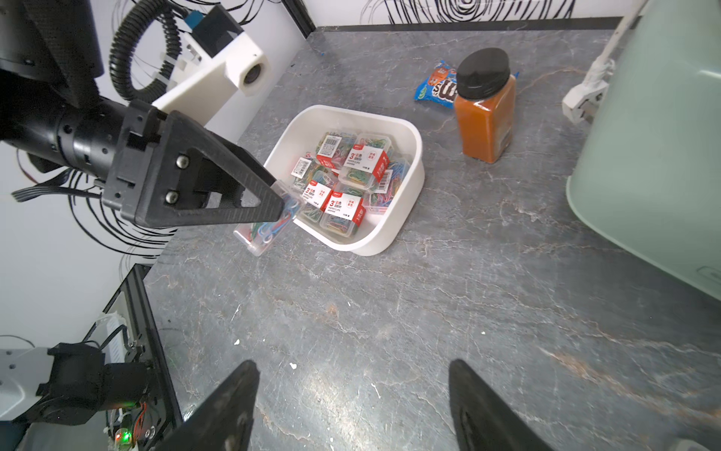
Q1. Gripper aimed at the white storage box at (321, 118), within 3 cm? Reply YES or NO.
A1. NO

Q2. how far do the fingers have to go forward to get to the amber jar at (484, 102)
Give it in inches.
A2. 7.4 in

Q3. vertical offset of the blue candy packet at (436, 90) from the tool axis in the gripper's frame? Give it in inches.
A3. 3.5 in up

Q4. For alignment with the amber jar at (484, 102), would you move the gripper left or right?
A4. Right

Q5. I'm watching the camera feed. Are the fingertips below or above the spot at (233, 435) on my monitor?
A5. Above

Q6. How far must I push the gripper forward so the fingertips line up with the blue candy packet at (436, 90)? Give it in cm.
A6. 32.9 cm

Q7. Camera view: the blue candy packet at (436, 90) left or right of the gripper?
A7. Right

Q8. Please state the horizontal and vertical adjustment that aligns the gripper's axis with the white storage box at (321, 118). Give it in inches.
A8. 2.1 in left, 2.0 in up

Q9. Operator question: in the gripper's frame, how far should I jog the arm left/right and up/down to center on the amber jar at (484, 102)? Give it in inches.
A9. 4.6 in right, 3.1 in up

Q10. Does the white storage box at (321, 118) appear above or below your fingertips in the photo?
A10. Above

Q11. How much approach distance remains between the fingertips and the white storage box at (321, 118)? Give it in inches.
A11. 14.4 in

